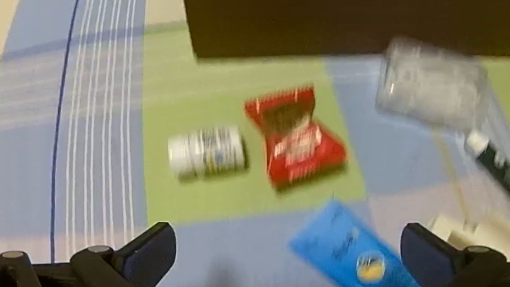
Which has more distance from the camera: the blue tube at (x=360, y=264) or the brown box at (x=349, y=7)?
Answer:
The brown box
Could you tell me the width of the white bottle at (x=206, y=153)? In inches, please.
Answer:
1.3 inches
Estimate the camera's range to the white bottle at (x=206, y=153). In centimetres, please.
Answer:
24.2 centimetres
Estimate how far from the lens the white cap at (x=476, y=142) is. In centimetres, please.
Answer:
26.5 centimetres
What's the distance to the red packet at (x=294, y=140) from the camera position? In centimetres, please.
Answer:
23.8 centimetres
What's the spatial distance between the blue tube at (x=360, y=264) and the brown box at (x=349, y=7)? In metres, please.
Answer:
0.170 metres
